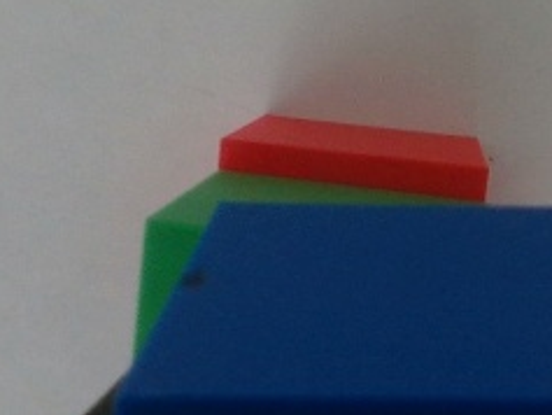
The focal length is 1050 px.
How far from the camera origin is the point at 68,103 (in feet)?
0.82

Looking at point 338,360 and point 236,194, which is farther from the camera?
point 236,194

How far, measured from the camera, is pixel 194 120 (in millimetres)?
245

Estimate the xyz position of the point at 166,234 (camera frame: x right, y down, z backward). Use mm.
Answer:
(-16, 4, -161)

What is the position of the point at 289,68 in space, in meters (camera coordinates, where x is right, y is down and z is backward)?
(0.003, -0.032, -0.241)

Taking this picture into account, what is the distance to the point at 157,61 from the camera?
245mm

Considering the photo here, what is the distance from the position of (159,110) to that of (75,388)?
69mm

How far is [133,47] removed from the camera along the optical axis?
0.25 meters

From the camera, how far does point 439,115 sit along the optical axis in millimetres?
238

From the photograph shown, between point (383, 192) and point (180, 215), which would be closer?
point (180, 215)

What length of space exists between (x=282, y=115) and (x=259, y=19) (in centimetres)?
2.3

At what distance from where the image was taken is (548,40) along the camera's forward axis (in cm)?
23.3

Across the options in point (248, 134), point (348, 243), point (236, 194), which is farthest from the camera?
point (248, 134)

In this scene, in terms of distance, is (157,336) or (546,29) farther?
(546,29)

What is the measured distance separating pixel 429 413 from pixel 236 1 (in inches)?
6.70

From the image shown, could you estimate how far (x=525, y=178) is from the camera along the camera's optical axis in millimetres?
237

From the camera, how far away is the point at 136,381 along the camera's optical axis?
0.286 feet

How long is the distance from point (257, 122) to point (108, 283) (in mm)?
54

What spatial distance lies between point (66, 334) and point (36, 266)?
0.02 metres

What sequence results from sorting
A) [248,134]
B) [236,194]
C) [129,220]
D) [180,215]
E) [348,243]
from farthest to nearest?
[129,220] > [248,134] > [236,194] > [180,215] > [348,243]

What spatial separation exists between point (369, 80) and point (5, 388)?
11.3cm

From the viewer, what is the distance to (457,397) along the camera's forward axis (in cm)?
8.5

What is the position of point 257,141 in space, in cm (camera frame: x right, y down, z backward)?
(-0.4, -1.4, -21.4)
